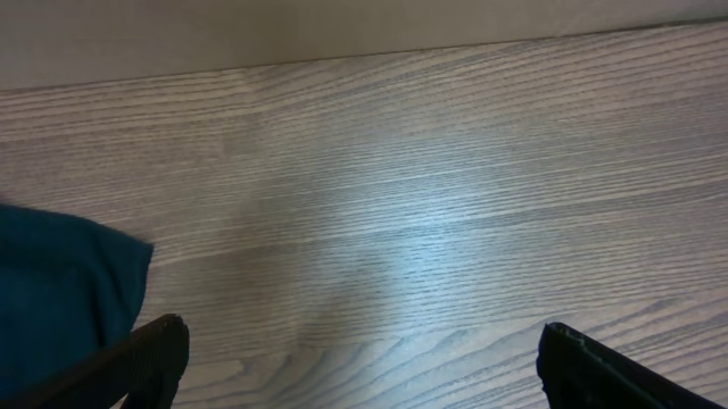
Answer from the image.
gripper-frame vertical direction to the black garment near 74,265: Down
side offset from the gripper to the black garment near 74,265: Left 23.2cm
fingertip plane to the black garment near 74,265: 17.0cm
